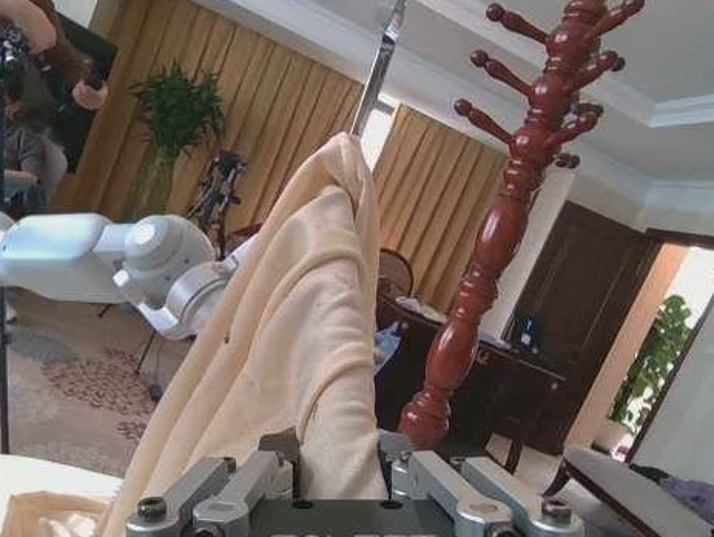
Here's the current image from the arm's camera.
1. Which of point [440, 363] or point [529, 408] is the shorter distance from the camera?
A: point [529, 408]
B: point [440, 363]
B
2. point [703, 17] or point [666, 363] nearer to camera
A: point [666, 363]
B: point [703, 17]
B
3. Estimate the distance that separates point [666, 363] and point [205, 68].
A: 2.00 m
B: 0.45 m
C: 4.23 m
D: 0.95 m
C
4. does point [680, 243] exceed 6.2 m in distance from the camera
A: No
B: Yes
A
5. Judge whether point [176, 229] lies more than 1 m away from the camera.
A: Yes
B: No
B
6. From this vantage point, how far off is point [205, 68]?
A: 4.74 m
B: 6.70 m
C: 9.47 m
A
